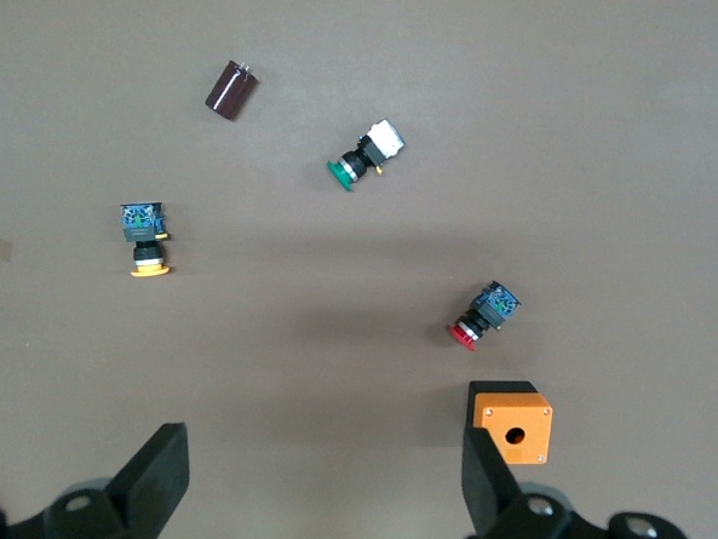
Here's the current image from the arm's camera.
Compute the depth difference, the surface at (367, 515) minus the surface at (437, 76). Round it. Spell it out.
twelve centimetres
Compute the depth difference, the surface at (648, 3) minus the surface at (55, 506). Round it. Spell it out.
thirty-seven centimetres
Find the depth of the surface at (351, 383). Round it. Spell it out.
fifty-seven centimetres
How far does the camera sit from the surface at (176, 319)? Round it. Spell it out.
fifty-four centimetres
